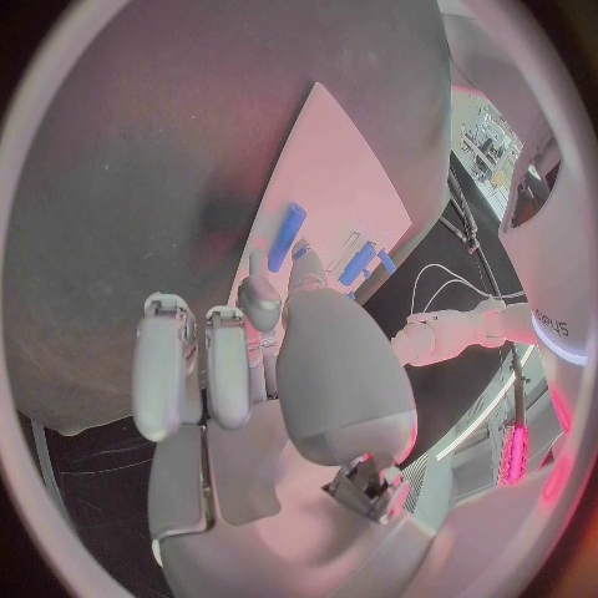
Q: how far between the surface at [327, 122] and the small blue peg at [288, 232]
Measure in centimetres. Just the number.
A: 6.8
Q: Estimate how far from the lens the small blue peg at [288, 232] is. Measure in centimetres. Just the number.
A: 12.0
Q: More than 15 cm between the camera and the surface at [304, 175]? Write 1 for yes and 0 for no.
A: 0
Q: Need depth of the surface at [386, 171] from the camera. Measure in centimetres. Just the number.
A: 15.0
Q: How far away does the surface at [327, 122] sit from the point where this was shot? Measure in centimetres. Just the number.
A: 8.4
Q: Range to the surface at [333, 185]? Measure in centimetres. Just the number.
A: 12.7
